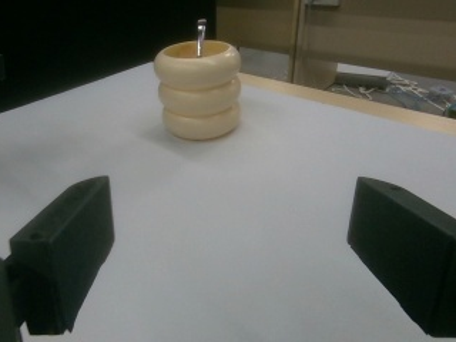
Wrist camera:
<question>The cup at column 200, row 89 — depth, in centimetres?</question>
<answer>34.6</answer>
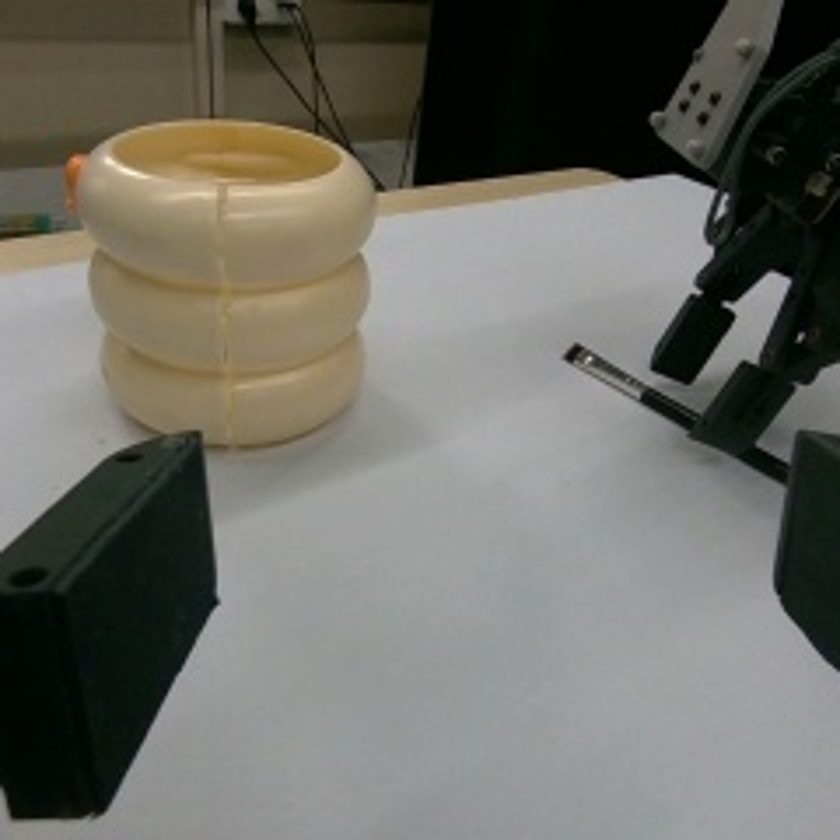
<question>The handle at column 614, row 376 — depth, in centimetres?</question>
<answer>37.1</answer>
